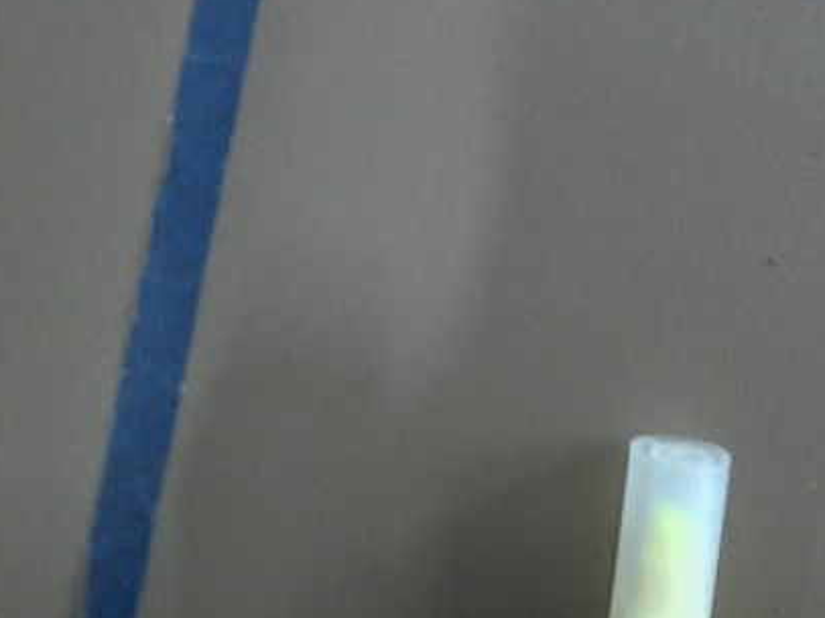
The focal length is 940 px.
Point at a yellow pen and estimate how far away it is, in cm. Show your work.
Pixel: (677, 476)
Edge pixels: (617, 568), (714, 579)
Apparent size = √((714 − 617)² + (579 − 568)²) = 98 px
Physical size ≈ 1.5 cm
Distance = focal length × physical size ÷ apparent size = 940 × 1.5 ÷ 98 = 14.4 cm
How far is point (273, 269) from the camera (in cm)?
15.1
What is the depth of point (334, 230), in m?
0.151
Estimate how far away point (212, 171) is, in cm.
15.0
